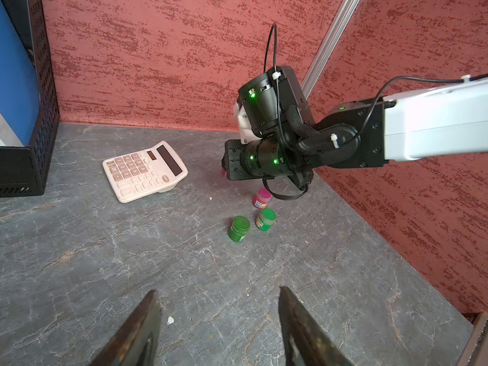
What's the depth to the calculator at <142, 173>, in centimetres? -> 42.6 centimetres.
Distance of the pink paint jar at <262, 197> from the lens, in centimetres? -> 47.6 centimetres.
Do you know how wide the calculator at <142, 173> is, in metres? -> 0.147 metres.
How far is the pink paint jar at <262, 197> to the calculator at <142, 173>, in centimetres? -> 26.8 centimetres.
